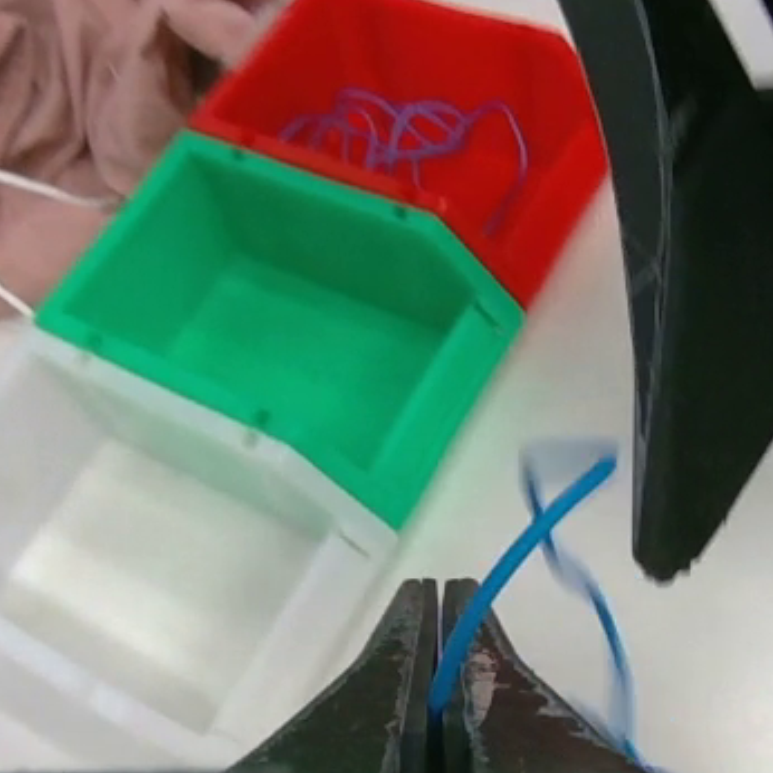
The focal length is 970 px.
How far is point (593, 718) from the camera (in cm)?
39.6
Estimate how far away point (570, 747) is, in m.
0.082
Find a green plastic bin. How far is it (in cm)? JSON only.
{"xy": [282, 293], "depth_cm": 50.3}
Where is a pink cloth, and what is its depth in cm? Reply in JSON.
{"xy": [21, 70], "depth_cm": 53.4}
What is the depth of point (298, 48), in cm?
49.1
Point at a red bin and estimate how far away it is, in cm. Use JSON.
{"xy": [363, 36], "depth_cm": 50.4}
